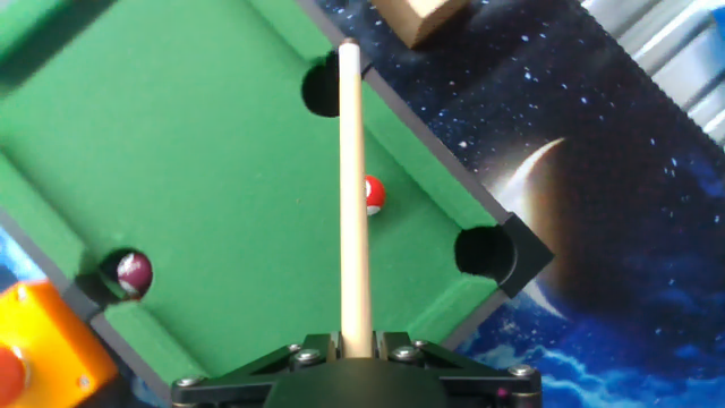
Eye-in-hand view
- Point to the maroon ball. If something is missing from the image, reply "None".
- column 134, row 270
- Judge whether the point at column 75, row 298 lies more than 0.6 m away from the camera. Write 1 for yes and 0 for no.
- 0
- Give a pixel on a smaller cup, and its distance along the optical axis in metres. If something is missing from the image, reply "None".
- None
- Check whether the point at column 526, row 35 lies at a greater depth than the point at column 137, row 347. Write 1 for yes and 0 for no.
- 1
